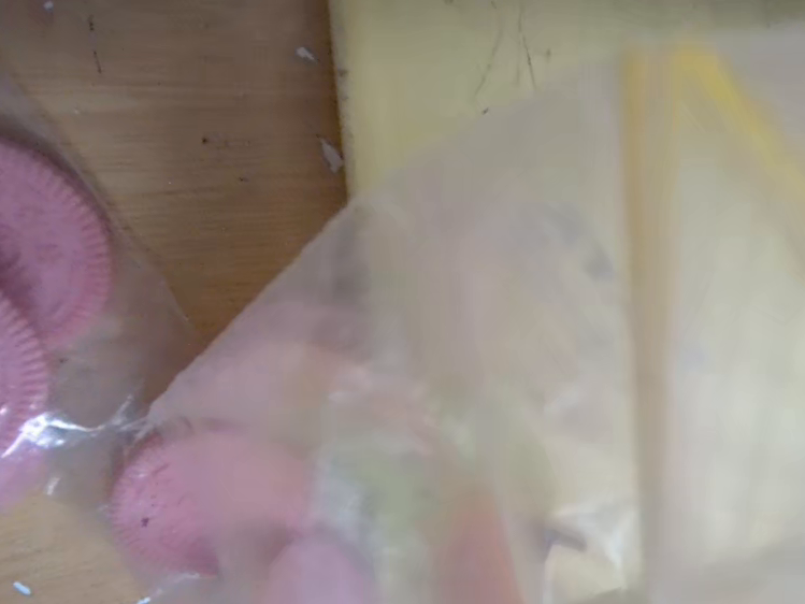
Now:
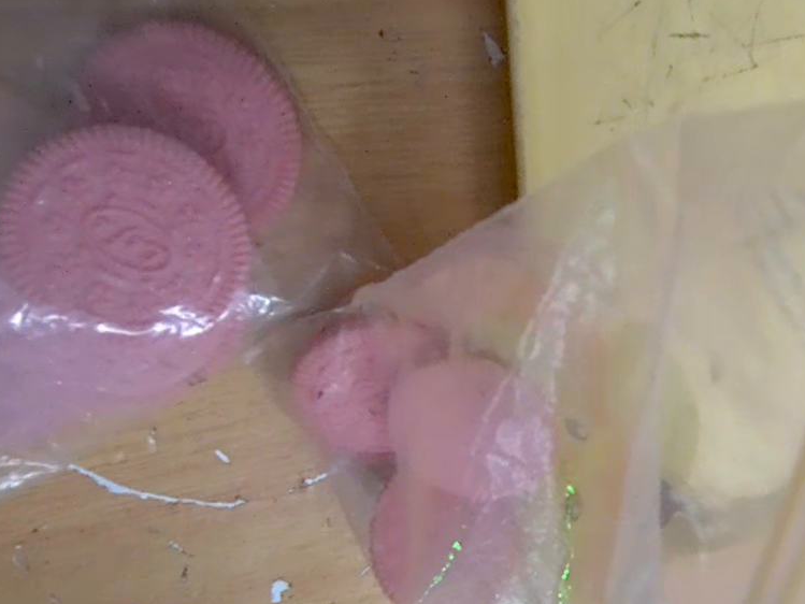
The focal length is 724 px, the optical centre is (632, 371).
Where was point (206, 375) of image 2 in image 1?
out of view
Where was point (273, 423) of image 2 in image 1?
[85, 550]
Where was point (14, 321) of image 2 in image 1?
out of view
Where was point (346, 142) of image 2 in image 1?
[165, 252]
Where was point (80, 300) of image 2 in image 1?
out of view
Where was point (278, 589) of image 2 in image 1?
out of view
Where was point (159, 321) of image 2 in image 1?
out of view
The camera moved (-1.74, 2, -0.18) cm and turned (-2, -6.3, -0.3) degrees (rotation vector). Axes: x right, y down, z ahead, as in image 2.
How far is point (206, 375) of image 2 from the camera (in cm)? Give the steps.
Same point in image 1: out of view, so can't triangulate
Depth by eye ≈ 17.5 cm
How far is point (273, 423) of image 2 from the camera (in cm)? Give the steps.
Same point in image 1: (85, 550)
Lens distortion: small, but non-square pixels can throw off triangulation
Depth by eye ≈ 18.8 cm
